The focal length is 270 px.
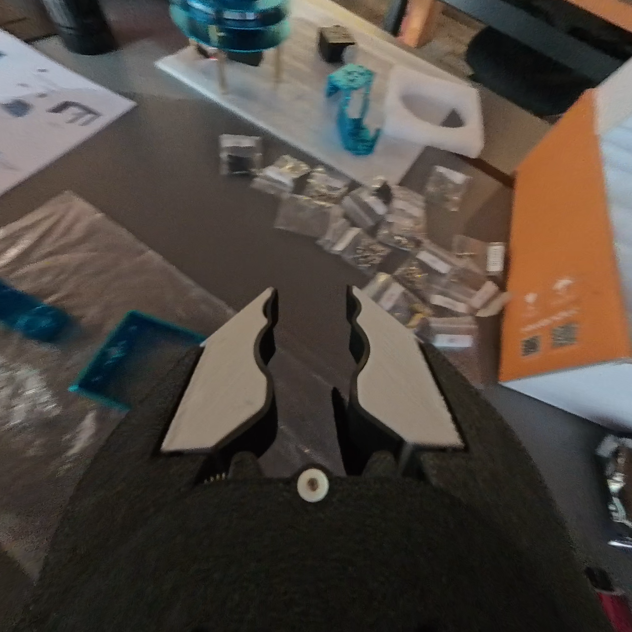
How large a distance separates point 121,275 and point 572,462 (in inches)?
14.76

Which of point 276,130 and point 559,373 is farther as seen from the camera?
point 276,130

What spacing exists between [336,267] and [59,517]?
244 millimetres

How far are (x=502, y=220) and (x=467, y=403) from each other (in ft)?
0.994

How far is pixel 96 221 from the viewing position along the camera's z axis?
22.5 centimetres

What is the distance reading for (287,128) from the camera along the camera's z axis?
29.6 cm

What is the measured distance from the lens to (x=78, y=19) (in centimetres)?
28.0

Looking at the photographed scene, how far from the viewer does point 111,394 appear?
0.578ft

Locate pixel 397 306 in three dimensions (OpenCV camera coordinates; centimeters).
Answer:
(7.1, -0.8, 23.0)

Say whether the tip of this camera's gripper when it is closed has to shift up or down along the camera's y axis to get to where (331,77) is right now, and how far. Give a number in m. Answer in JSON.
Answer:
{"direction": "up", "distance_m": 0.256}

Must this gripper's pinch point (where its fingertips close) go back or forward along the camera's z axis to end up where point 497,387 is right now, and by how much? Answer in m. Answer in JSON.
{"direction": "forward", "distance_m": 0.063}

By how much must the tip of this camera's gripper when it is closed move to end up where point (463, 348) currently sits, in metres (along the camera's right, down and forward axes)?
(0.124, 0.042, 0.070)

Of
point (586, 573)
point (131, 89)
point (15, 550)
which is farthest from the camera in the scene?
point (131, 89)

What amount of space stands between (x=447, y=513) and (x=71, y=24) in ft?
1.654

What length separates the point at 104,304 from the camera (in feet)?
0.652

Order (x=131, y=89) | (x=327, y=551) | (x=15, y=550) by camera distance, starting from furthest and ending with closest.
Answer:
(x=131, y=89) → (x=15, y=550) → (x=327, y=551)

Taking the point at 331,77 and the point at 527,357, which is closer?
the point at 527,357

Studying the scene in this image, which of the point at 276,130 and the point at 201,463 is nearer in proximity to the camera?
the point at 201,463

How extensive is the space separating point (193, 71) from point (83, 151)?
164 millimetres

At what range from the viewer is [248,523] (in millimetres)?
46

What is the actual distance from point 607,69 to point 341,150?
0.970 metres

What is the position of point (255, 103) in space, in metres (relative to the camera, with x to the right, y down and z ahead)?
(-0.070, -0.244, 0.305)

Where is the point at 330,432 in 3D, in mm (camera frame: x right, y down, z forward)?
(11, 81, 186)

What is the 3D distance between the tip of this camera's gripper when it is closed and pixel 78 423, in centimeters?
17.2

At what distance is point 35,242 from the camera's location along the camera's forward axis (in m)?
0.210

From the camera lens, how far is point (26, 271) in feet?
0.656

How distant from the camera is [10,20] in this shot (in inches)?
12.04
